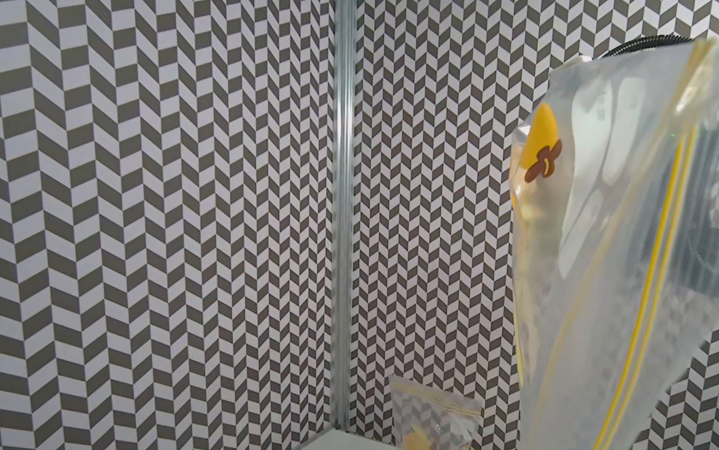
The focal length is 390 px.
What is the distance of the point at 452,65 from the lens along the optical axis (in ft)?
2.535

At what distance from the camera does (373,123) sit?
86.2 cm

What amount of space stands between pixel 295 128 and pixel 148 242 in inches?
12.40

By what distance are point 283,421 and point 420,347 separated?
0.305 meters

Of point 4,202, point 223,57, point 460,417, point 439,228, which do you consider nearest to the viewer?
point 4,202

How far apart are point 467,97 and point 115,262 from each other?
60.3 centimetres

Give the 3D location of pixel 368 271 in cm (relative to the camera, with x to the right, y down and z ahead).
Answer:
(2.8, 9.8, 86.7)

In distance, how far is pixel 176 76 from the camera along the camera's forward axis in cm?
61.9

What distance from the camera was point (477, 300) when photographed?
737mm

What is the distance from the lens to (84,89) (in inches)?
21.29

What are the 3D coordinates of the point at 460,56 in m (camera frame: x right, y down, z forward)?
(0.201, -0.299, 0.763)

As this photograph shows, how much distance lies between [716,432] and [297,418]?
79.5cm

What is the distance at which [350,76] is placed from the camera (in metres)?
0.876

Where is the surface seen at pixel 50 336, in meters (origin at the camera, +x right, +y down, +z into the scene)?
(-0.332, 0.122, 0.519)

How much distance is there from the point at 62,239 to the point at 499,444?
73.2cm

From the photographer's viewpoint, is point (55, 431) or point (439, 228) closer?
point (55, 431)

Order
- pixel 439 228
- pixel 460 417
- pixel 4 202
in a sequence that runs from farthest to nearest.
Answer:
pixel 439 228 > pixel 460 417 > pixel 4 202

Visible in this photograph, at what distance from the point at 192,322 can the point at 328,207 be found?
1.110 feet

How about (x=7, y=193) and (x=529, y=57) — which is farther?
(x=529, y=57)

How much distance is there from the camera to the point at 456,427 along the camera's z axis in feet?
1.936

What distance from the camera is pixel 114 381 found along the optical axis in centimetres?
56.7

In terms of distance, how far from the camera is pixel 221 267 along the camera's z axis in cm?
67.7

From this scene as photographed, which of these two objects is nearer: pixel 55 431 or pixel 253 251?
pixel 55 431
